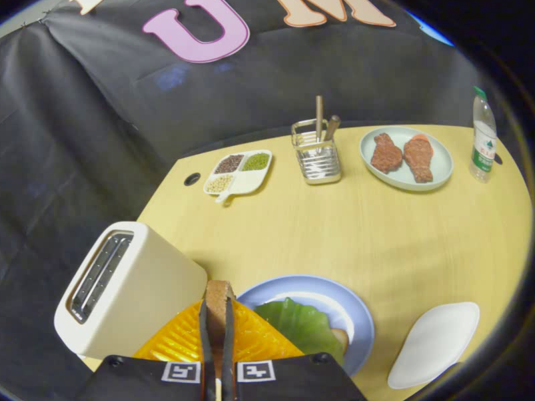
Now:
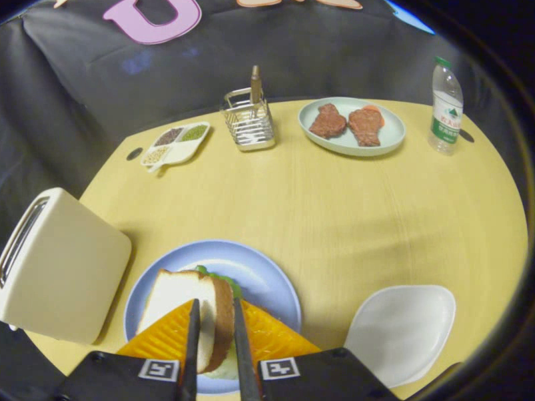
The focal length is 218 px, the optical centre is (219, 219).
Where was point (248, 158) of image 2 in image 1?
[316, 192]
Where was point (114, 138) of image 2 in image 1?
[166, 159]
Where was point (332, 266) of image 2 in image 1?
[396, 295]
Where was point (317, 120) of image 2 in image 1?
[376, 153]
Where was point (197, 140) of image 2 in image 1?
[262, 170]
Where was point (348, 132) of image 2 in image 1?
[405, 165]
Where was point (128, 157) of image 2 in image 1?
[186, 182]
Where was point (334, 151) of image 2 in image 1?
[394, 186]
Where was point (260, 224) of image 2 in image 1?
[336, 259]
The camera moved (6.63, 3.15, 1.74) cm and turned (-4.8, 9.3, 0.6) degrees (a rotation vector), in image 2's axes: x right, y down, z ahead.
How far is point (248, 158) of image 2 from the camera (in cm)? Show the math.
Same point in image 1: (316, 192)
Lens distortion: too large to triangulate
Depth ≈ 38.1 cm
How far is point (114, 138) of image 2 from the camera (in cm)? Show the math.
Same point in image 1: (166, 159)
Lens distortion: too large to triangulate
Depth ≈ 75.5 cm
